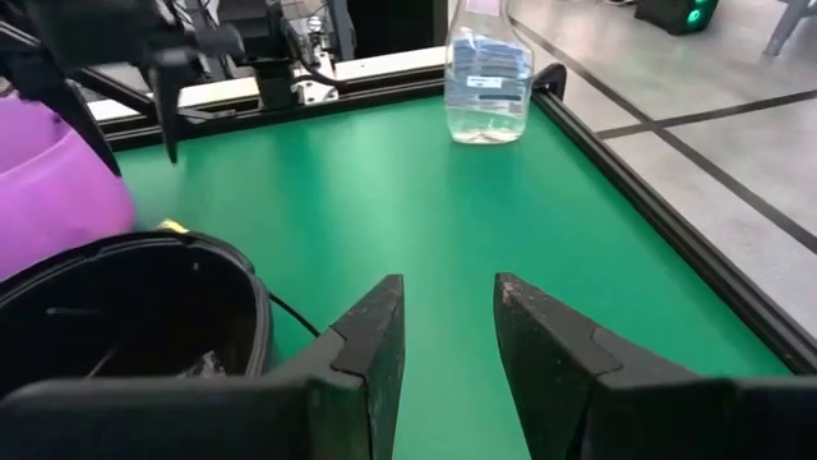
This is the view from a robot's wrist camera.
(1) From fingertips to the purple bucket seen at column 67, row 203, what's the distance? I need it in mm. Roughly is fine. Write numbers in words.
Solution: Three hundred eighty-nine millimetres.
